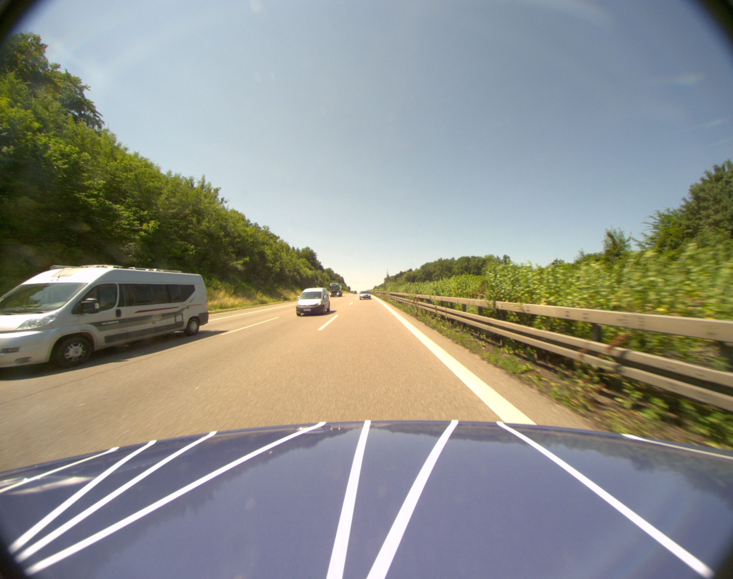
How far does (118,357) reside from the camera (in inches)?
289

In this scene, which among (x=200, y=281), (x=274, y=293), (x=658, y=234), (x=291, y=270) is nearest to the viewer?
(x=200, y=281)

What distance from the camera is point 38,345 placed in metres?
5.46

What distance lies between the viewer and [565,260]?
121 ft

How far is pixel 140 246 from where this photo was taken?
856 inches

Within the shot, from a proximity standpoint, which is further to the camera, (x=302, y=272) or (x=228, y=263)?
(x=302, y=272)

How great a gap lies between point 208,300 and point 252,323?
3.49 m

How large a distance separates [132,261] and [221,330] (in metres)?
18.6

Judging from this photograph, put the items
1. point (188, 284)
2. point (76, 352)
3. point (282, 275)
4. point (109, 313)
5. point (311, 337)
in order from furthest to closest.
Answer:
point (282, 275) > point (188, 284) > point (311, 337) > point (109, 313) > point (76, 352)

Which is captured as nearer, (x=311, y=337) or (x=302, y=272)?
(x=311, y=337)

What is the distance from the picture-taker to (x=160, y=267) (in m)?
26.3

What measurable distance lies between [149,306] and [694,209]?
36896 mm

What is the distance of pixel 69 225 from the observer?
61.3 ft

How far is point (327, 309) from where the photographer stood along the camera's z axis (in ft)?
59.9

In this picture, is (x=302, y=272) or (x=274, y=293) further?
(x=302, y=272)

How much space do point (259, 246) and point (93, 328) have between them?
47042mm

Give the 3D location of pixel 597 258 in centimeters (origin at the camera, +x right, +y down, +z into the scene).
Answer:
(2777, -407, 3114)

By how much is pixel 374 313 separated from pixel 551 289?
1305 cm

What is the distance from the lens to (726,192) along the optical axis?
18832mm

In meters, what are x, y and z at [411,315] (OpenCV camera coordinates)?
(2.49, 1.33, 14.79)

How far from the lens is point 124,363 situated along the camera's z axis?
661 cm

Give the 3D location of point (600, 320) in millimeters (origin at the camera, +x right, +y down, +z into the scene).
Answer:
(3428, 413, 3798)

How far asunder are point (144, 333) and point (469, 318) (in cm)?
1060
